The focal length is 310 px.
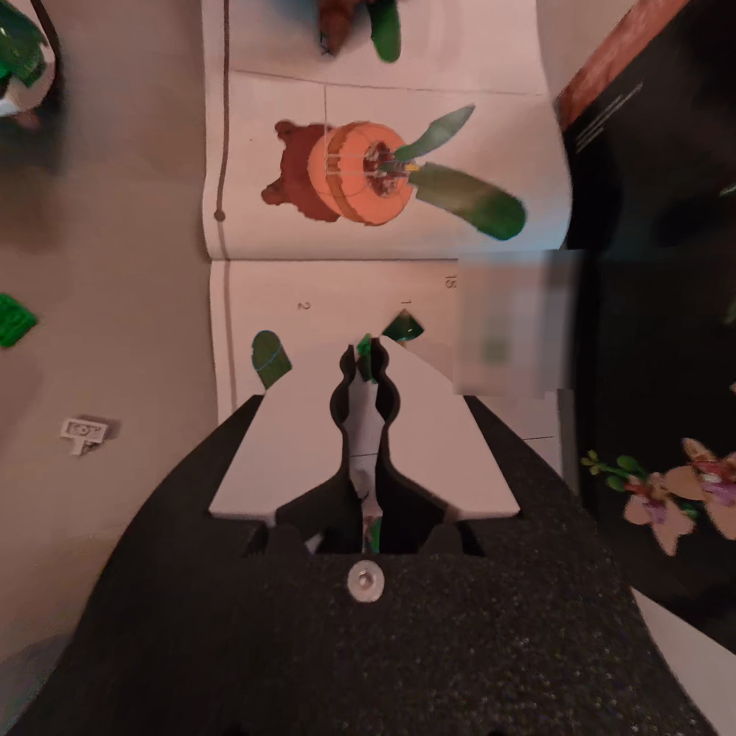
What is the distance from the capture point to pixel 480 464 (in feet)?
0.240

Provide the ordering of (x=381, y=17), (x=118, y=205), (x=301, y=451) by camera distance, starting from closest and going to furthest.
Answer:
1. (x=301, y=451)
2. (x=118, y=205)
3. (x=381, y=17)

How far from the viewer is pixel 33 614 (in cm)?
13.0

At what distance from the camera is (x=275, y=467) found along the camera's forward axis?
0.072 meters

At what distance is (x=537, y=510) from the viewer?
6.4 centimetres

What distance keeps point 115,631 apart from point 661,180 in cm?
21.3

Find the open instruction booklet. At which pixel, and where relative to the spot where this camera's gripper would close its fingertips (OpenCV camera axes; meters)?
[378,99], offset (0.007, -0.129, 0.017)

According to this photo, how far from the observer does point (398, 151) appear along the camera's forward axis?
0.153m

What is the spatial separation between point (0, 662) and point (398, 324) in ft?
0.728

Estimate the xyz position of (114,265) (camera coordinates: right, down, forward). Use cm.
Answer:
(-11.6, -4.7, 14.1)

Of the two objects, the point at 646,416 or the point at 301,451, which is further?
the point at 646,416

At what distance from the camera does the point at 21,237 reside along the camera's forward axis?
5.35 inches

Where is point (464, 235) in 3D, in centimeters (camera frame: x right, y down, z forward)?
(4.8, -6.6, 15.4)

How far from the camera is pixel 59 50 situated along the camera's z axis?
14.0 centimetres

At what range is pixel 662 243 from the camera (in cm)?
12.7

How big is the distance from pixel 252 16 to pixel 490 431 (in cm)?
22.4

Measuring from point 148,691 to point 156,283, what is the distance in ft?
0.491

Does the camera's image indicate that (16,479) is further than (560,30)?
No
